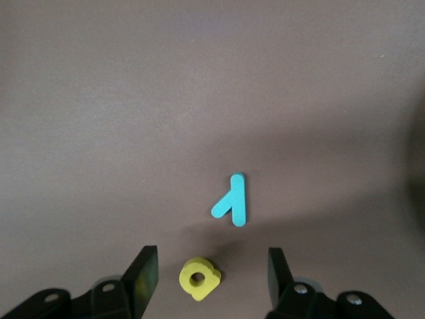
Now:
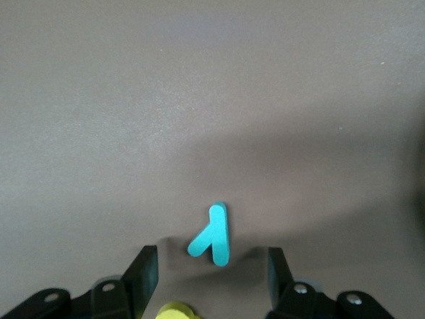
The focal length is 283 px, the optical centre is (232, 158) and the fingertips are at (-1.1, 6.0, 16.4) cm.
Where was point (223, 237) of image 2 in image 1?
[241, 202]
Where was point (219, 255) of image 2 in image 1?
[238, 217]
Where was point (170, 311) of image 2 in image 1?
[194, 264]
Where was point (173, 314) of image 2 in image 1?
[197, 267]
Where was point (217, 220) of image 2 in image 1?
[237, 187]
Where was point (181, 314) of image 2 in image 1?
[204, 266]
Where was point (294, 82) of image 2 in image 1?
[306, 71]
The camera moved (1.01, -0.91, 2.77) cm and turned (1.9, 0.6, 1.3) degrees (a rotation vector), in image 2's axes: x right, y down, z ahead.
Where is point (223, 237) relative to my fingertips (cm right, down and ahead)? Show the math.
Match in image 1: (241, 202)
Lens distortion: small
Without the rotation = (241, 202) rotated by (-1.9, -0.6, -1.3) degrees = (239, 211)
Shift in y = 211 - 237 = -26 px
Pixels from centre = 211 - 158 = 53 px
Depth = (focal length · move down - pixels from centre · move ahead) / shift = (283 · (-0.91) - 53 · 2.77) / (-26) = (-257.53 - 146.81) / (-26) = -404.34 / (-26) = 15.6 cm
Right of the camera = (x - centre x) · depth / focal length = (223 - 232) · 15.6 / 283 = -0.5 cm
Down from the camera = (y - centre y) · depth / focal length = (237 - 158) · 15.6 / 283 = 4.4 cm
From the fingertips = (right, down, depth) - fingertips = (-0.5, 4.4, 15.6) - (-1.1, 6.0, 16.4) = (0.6, -1.6, -0.8) cm
Would closing now pinch that exact spot? maybe
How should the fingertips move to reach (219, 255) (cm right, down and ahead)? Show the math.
Match in image 1: (238, 217)
Lens distortion: small
Without the rotation = (238, 217) rotated by (-1.9, -0.6, -1.3) degrees = (237, 227)
Shift in y = 227 - 255 = -28 px
Pixels from centre = 227 - 158 = 69 px
Depth = (focal length · move down - pixels from centre · move ahead) / shift = (283 · (-0.91) - 69 · 2.77) / (-28) = (-257.53 - 191.13) / (-28) = -448.66 / (-28) = 16.0 cm
Right of the camera = (x - centre x) · depth / focal length = (219 - 232) · 16.0 / 283 = -0.7 cm
Down from the camera = (y - centre y) · depth / focal length = (255 - 158) · 16.0 / 283 = 5.5 cm
From the fingertips = (right, down, depth) - fingertips = (-0.7, 5.5, 16.0) - (-1.1, 6.0, 16.4) = (0.4, -0.5, -0.4) cm
Would closing now pinch that exact spot? yes
